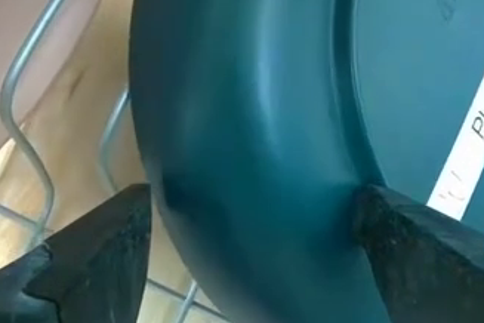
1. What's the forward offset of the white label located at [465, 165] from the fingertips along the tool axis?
1.7 centimetres.
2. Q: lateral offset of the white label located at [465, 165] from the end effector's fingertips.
5.6 centimetres right.
